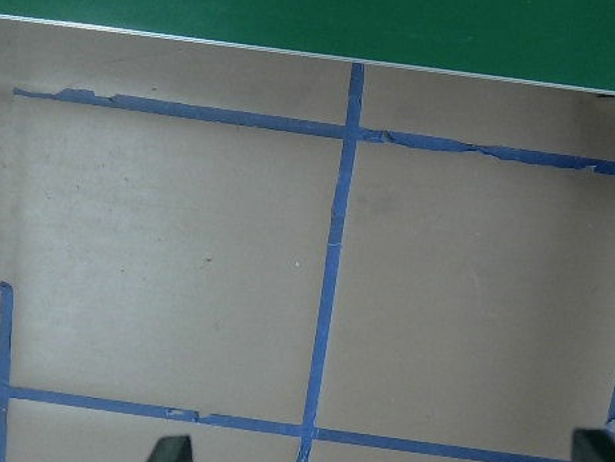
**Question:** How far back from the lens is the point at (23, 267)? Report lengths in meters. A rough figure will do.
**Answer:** 0.49 metres

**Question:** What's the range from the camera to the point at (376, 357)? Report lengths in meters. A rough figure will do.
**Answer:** 0.49 metres

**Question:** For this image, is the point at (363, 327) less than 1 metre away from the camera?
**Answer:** Yes

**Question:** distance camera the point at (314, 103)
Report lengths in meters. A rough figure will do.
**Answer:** 0.45 metres

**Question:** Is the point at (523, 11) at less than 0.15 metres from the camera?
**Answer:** No

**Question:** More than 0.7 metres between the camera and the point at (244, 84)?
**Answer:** No

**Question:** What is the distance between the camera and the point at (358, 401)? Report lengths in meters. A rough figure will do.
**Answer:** 0.49 metres

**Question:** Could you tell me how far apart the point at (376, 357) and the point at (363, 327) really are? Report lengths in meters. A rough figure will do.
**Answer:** 0.03 metres

